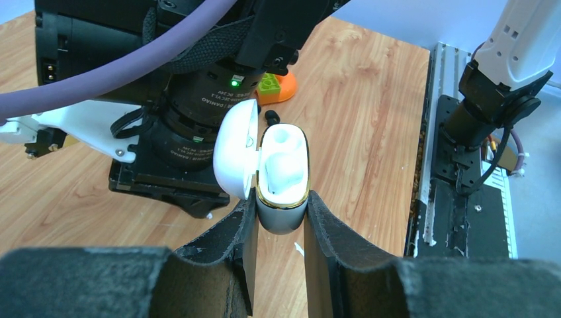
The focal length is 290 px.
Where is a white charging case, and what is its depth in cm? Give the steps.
Location: (277, 161)
Edges: (222, 122), (307, 201)
Span in the image = sqrt((307 - 222)**2 + (201 - 122)**2) = 116 px
Actual span ~ 4.7 cm
Distance from the camera = focal length * actual span / span in the image = 290 * 4.7 / 116 = 11.8 cm
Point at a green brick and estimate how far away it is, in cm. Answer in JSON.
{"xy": [269, 86], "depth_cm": 42.9}
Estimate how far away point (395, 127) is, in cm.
46.6
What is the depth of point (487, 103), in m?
0.37
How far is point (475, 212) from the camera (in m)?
0.38
